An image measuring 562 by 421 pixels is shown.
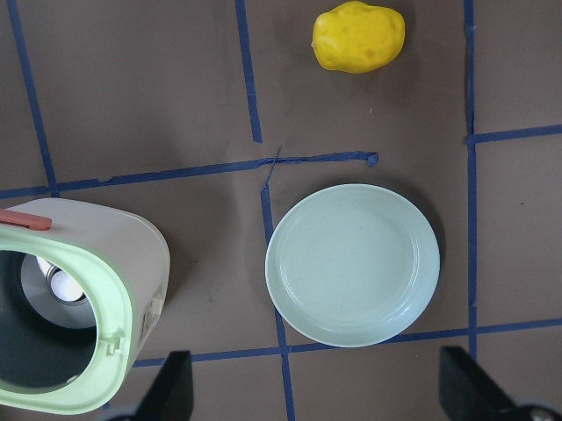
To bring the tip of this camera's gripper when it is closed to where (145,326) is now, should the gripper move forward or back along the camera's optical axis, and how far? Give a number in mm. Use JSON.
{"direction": "forward", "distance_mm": 223}

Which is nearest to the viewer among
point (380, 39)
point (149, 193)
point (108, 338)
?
point (108, 338)

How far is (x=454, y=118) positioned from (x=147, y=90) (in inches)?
13.30

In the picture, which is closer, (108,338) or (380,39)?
(108,338)

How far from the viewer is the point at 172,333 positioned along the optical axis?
508mm

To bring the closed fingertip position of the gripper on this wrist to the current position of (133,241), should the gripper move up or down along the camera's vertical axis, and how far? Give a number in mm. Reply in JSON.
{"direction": "up", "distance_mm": 28}

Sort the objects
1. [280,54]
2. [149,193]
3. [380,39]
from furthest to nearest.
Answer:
[149,193], [280,54], [380,39]

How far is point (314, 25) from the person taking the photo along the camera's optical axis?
392 mm

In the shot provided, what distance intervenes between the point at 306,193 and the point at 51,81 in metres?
0.308

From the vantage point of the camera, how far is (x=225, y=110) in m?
0.447

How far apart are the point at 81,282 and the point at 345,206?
0.274 m

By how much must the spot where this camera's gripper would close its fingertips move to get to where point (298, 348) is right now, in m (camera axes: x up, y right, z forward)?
(-0.117, 0.004, 0.351)

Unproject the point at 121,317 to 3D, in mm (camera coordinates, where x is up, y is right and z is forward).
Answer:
(-90, -134, 330)

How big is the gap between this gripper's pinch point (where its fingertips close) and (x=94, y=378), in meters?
0.253

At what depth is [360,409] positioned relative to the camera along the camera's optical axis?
1.732 feet

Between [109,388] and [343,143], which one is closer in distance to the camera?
[109,388]

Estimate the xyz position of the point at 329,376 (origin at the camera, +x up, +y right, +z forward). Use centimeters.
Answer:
(-21.6, 5.5, 51.8)

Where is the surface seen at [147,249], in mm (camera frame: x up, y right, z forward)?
(-41, -138, 403)

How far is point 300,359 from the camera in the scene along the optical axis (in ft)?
1.683

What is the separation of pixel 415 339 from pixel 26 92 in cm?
53.8

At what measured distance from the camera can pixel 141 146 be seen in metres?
0.457

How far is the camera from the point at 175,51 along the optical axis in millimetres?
434

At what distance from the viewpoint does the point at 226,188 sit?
46.6 cm

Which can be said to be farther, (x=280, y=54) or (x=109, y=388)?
(x=280, y=54)

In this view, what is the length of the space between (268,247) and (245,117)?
0.484 ft

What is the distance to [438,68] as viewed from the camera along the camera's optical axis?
0.433 m

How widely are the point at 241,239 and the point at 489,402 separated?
1.263 ft
